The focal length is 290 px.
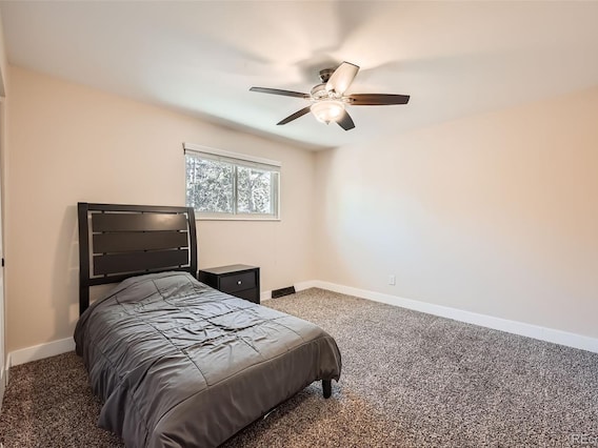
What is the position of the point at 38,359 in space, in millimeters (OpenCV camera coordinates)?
(-2187, 1136, 2482)

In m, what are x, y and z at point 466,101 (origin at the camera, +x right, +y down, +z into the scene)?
(1.71, -1.25, 2.94)

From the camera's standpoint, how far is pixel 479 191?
3.31m

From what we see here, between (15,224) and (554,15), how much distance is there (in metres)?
4.09

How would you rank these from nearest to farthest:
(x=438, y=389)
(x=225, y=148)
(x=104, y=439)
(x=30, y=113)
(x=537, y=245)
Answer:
(x=104, y=439) < (x=438, y=389) < (x=30, y=113) < (x=537, y=245) < (x=225, y=148)

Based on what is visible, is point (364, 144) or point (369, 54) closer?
point (369, 54)

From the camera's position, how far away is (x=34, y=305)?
2.50m

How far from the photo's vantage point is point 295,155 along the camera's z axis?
15.7ft

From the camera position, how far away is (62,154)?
8.58 feet

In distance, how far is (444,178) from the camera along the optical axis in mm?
3587

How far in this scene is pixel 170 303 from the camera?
247 centimetres

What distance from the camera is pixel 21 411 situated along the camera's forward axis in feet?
5.95

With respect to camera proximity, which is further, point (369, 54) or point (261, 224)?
point (261, 224)

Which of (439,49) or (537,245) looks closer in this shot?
(439,49)

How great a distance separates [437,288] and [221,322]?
2797 millimetres

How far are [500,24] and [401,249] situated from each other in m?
2.72

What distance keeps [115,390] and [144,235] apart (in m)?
1.76

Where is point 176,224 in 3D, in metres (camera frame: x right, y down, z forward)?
(-1.34, 0.01, 3.21)

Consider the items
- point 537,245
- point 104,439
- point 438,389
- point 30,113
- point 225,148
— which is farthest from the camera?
point 225,148

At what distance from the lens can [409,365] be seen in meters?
2.38

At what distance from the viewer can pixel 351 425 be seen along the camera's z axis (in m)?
1.69

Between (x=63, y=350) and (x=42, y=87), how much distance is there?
2288mm

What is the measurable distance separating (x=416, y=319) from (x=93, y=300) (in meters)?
3.43
